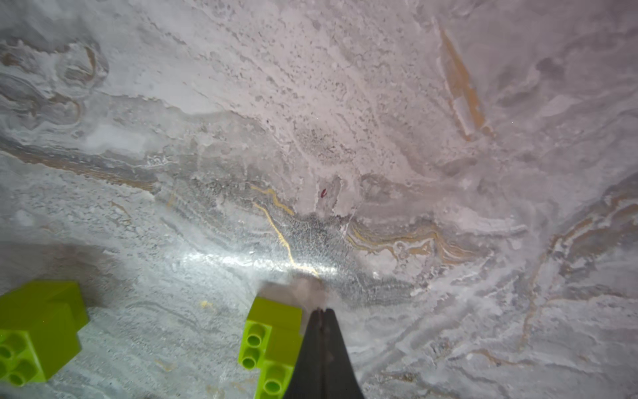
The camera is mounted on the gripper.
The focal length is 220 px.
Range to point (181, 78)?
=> about 11.6 cm
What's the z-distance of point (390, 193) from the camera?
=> about 12.8 cm
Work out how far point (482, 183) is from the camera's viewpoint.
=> about 12.5 cm
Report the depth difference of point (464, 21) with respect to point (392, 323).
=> about -4.3 cm
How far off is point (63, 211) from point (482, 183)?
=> about 24.8 cm
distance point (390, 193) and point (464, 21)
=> about 8.4 cm
